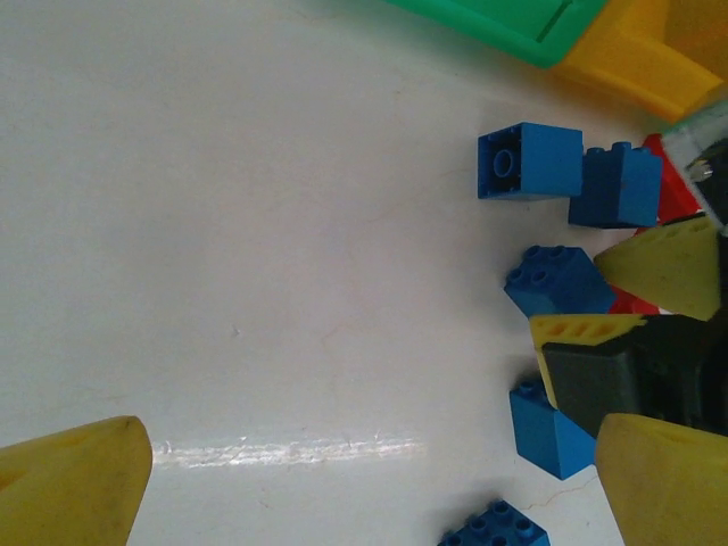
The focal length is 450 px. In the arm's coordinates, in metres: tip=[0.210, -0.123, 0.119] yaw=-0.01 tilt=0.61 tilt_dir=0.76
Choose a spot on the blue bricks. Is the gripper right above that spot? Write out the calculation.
Blue bricks: pixel (556, 279)
Going straight down, the gripper lands at: (260, 348)
Offset right in the image: about 0.136 m
Offset up in the image: about 0.025 m
Image right, in the arm's axes = (cos(yaw), sin(yaw)) = (cos(-0.01), sin(-0.01)) = (1.000, -0.010)
Image up, in the arm's axes = (-sin(yaw), cos(yaw)) = (0.010, 1.000)
Move = offset right * image right + offset up * image up = 0.136 * (1.000, -0.010) + 0.025 * (0.010, 1.000) = (0.136, 0.024) m
Goal = tip + move = (0.210, -0.123) + (0.136, 0.024) = (0.346, -0.099) m
Distance to move = sqrt(0.136^2 + 0.024^2) = 0.138 m
Lined up (within 0.02 m)? 0.138 >= 0.02, so no
